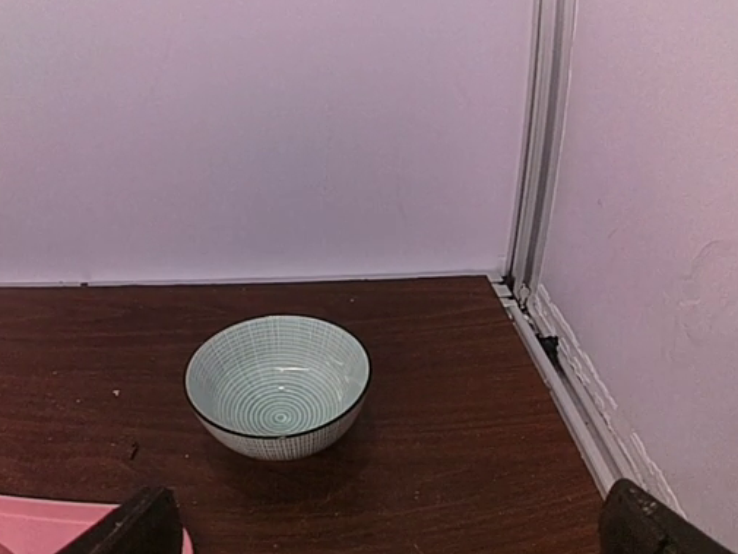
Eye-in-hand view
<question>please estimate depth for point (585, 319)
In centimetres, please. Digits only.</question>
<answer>41.8</answer>
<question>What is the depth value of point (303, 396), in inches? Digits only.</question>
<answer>12.4</answer>
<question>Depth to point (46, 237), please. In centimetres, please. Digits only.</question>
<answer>47.6</answer>
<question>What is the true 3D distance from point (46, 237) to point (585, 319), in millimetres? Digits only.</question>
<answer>567</answer>
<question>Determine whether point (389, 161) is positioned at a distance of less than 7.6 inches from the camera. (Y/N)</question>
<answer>N</answer>
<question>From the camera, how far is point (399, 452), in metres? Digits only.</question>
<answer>0.305</answer>
